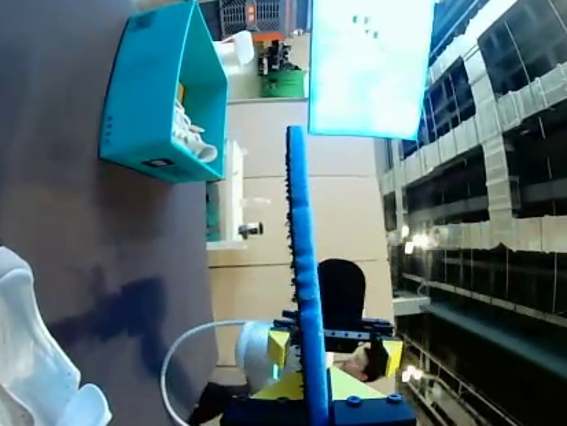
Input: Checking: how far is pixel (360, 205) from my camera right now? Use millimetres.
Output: Around 2491 millimetres.
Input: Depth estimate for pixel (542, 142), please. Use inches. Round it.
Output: About 127 inches from the camera.
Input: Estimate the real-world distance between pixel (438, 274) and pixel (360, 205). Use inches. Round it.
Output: roughly 195 inches
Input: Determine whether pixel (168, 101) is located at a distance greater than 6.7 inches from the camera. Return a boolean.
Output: True
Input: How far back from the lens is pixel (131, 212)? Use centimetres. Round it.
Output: Its depth is about 52 centimetres.
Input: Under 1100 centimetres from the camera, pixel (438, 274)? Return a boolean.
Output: True
